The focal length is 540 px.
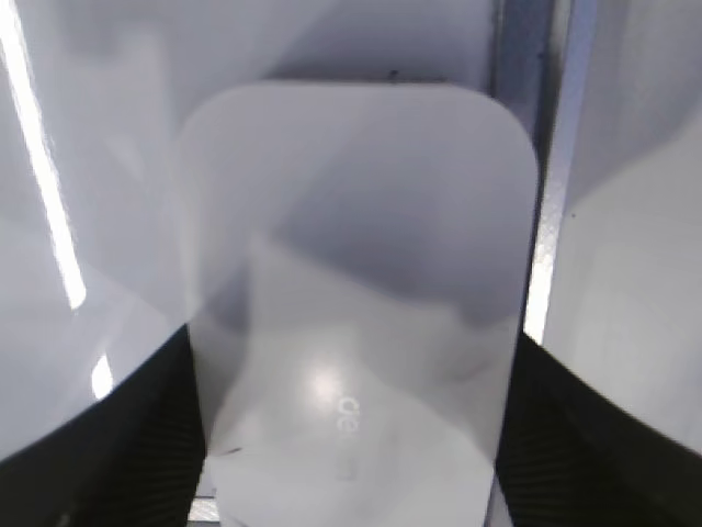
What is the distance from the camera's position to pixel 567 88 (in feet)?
0.382

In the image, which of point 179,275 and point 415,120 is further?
point 179,275

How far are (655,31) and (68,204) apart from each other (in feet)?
0.451

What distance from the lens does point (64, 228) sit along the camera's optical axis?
5.27 inches

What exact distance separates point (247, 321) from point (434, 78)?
0.062 meters

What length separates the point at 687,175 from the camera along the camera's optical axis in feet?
0.420

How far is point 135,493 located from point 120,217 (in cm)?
7.2

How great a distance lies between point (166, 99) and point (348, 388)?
0.072m

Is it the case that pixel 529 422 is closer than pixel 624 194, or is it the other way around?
pixel 529 422

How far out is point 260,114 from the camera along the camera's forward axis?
0.298 feet

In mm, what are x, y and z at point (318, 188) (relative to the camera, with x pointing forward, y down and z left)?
(94, -10, 6)

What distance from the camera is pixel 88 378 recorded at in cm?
15.6

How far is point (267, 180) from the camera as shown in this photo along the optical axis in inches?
3.71

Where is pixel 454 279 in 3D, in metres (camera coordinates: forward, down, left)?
(0.097, 0.006, -0.018)

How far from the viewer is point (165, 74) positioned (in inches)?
4.52

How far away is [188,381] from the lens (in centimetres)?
10.2

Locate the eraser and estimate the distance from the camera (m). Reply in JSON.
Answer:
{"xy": [357, 298], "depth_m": 0.099}
